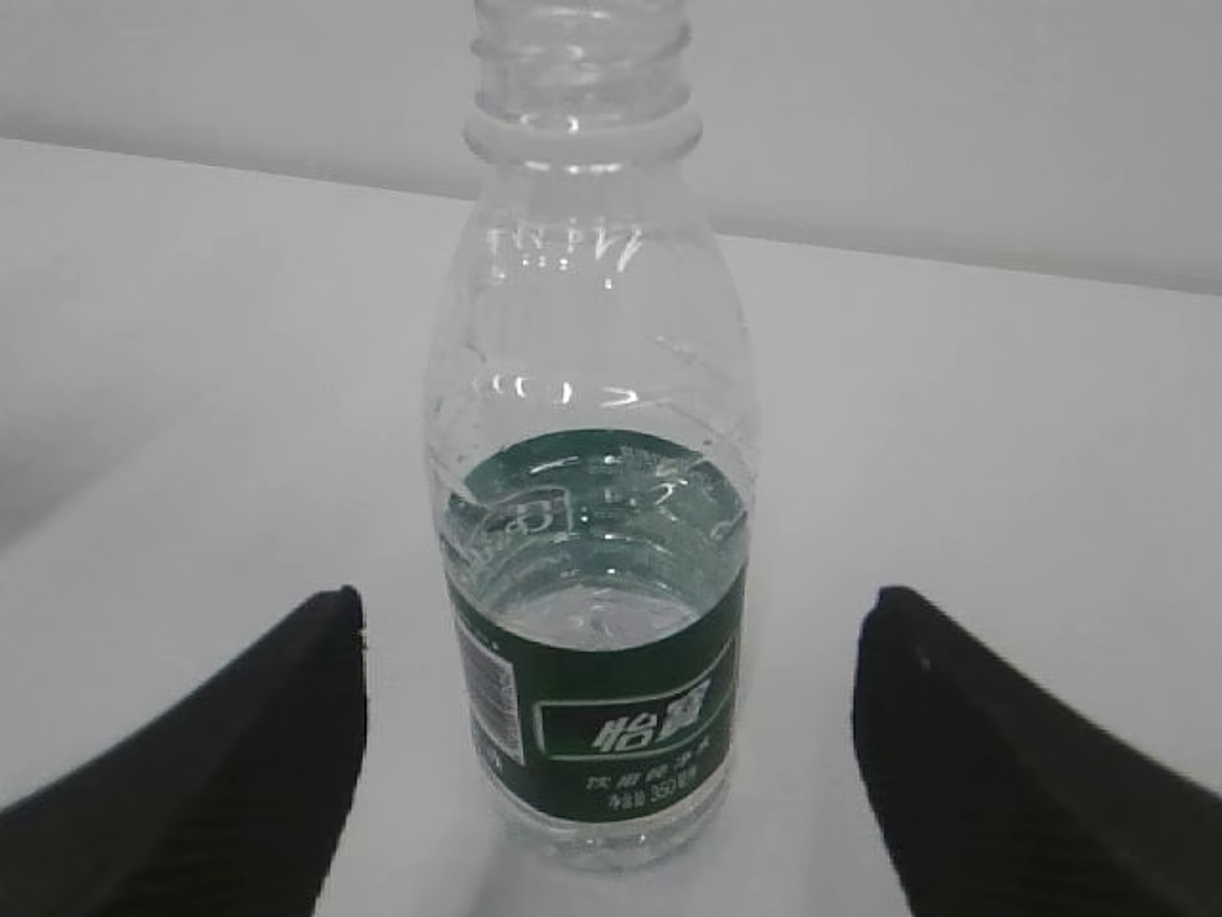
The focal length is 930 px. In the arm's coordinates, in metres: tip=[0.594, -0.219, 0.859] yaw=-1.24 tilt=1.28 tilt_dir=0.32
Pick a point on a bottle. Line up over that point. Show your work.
Bottle: at (596, 497)
Where the gripper would land: below the picture
Gap right in the picture ≈ -0.001 m
Gap up in the picture ≈ 0.030 m
Picture right, in the arm's axes = (cos(yaw), sin(yaw)) = (cos(-1.24), sin(-1.24)) = (0.325, -0.946)
Picture up, in the arm's axes = (-sin(yaw), cos(yaw)) = (0.946, 0.325)
Move = gap right × picture right + gap up × picture up = -0.001 × (0.325, -0.946) + 0.030 × (0.946, 0.325) = (0.028, 0.011) m
Goal = tip + move = (0.594, -0.219) + (0.028, 0.011) = (0.622, -0.208) m
Length of the move = √(0.028² + 0.011²) = 0.030 m
Lined up before moving (within 0.02 m)? 0.030 ≥ 0.02, so no
